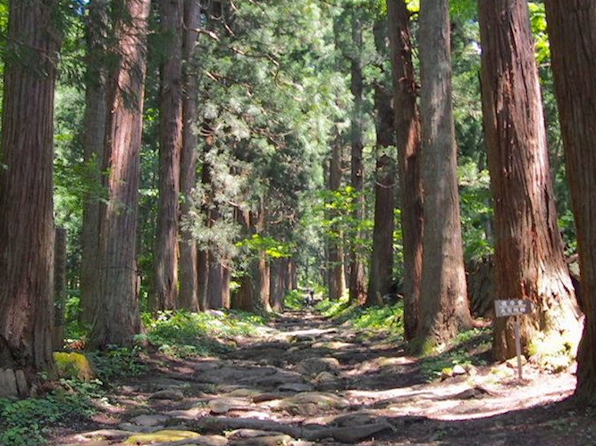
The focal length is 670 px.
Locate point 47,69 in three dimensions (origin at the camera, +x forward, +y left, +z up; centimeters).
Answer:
(737, 279, 172)

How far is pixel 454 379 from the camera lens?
8.81m

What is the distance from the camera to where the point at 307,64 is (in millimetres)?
24956

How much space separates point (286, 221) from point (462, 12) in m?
16.0

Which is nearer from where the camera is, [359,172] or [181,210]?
[181,210]

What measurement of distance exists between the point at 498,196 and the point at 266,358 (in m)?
6.15

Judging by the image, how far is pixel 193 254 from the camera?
61.9 ft

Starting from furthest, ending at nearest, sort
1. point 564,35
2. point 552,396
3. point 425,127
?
point 425,127 > point 552,396 > point 564,35

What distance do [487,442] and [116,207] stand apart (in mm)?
7895

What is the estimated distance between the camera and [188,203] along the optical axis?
18.7 metres

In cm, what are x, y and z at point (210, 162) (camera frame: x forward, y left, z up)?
(2070, 271, 187)

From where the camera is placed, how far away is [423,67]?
11.7m

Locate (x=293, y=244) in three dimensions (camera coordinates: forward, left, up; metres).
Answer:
(30.50, 0.21, -0.99)

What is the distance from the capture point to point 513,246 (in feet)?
28.7

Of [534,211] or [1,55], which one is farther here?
[534,211]

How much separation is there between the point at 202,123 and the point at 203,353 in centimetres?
946

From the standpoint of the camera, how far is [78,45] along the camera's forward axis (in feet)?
25.2

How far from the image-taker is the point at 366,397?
8.47m

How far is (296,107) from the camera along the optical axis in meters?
19.4

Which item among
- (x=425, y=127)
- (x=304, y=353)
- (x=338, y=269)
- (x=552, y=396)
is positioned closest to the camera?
(x=552, y=396)

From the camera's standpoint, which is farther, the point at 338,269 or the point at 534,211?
the point at 338,269

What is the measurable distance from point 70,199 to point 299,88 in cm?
765

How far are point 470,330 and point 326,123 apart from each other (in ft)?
34.2
